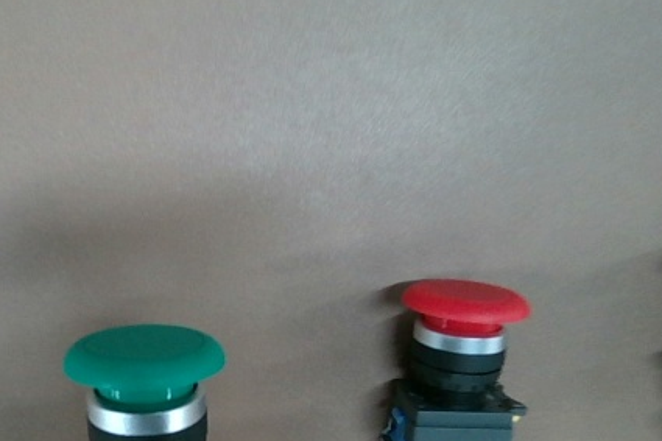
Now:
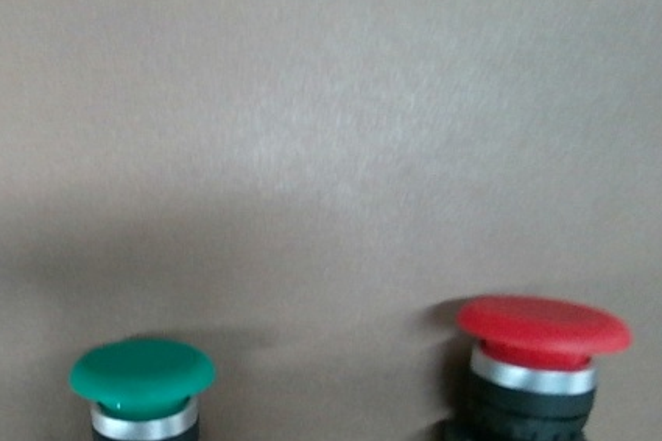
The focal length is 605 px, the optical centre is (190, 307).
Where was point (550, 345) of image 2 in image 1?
[470, 317]
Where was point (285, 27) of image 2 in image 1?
[269, 66]
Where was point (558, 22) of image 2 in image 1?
[483, 64]
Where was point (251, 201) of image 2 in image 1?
[242, 204]
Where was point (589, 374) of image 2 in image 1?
[500, 339]
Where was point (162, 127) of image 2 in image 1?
[171, 145]
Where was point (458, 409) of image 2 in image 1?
[406, 369]
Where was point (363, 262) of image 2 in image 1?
[331, 253]
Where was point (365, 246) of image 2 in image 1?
[332, 240]
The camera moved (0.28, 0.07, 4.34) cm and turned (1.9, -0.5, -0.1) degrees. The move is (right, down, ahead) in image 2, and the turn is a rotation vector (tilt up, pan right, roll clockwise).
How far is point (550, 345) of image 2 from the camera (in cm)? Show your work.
Match in image 1: (470, 317)
Lens distortion: small
With the camera's turn undone = (470, 317) rotated by (-1.9, 0.5, 0.1) degrees = (477, 338)
Disparity in x = 477 - 550 = -73 px
Pixels from centre = 477 - 190 = 287 px
Depth = (focal length * move right - pixels from centre * move ahead) / disparity = (605 * 0.28 - 287 * 4.34) / (-73) = (169.4 - 1245.58) / (-73) = -1076.18 / (-73) = 14.7 cm
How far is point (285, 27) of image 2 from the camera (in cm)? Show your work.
Match in image 1: (269, 66)
Lens distortion: small
With the camera's turn undone = (269, 66) rotated by (-1.9, 0.5, 0.1) degrees = (274, 89)
Disparity in y = 89 - 27 = 62 px
Pixels from centre = 89 - 307 = -218 px
Depth = (focal length * move down - pixels from centre * move ahead) / disparity = (605 * 0.07 - (-218) * 4.34) / 62 = (42.35 - (-946.12)) / 62 = 988.47 / 62 = 15.9 cm
